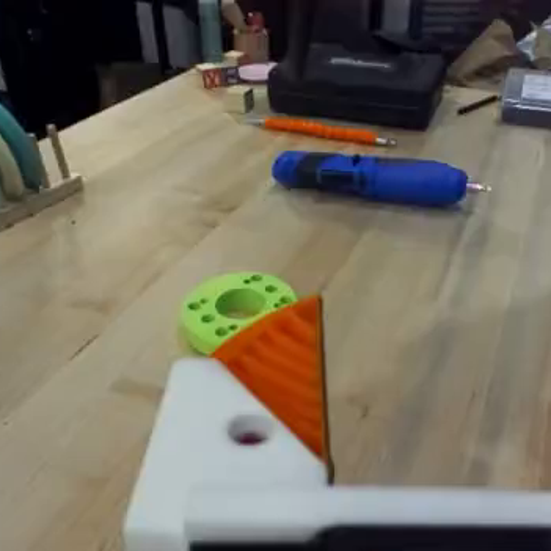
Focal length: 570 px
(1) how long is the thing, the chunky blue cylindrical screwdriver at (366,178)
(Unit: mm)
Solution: Around 229 millimeters
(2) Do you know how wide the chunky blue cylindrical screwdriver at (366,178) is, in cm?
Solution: Around 4.3 centimeters
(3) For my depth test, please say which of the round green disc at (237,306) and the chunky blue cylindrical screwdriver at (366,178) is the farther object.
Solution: The chunky blue cylindrical screwdriver
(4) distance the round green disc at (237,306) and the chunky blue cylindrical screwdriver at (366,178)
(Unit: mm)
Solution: Around 218 millimeters
